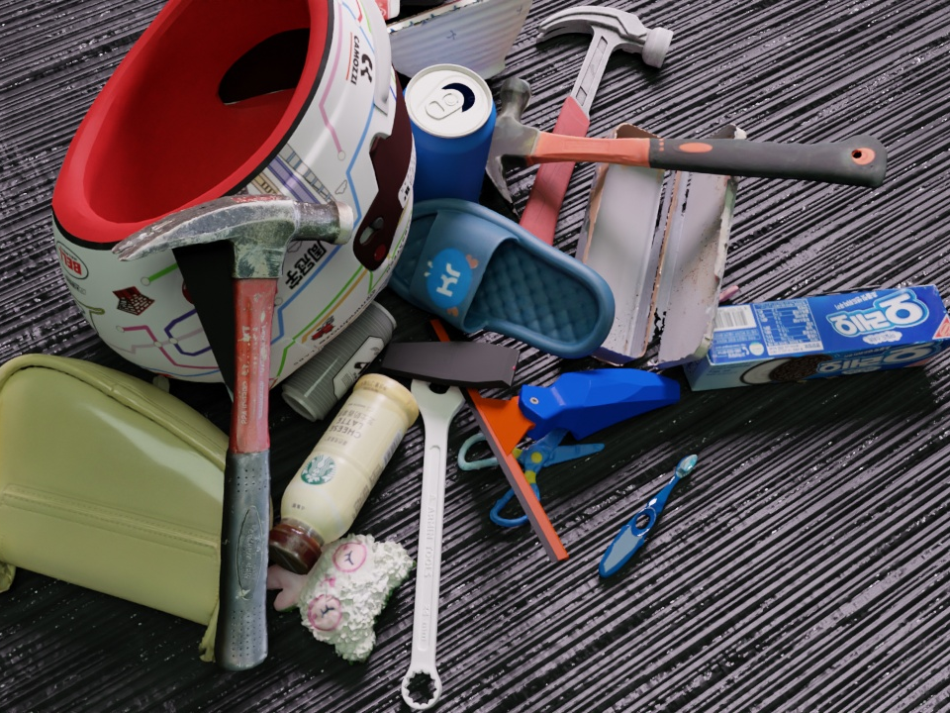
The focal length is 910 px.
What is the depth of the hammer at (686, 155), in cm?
76.1
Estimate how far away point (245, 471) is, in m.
0.57
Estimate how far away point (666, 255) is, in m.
0.73
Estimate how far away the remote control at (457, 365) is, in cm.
74.5
